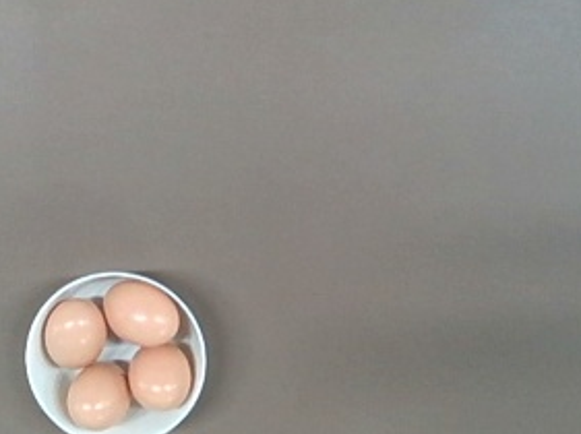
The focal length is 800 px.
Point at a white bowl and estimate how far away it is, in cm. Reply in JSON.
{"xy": [145, 426], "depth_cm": 53.4}
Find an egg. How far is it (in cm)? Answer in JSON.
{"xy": [141, 313], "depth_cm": 52.3}
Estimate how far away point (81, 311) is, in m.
0.531
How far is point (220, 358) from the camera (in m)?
0.570
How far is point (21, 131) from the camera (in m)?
0.557
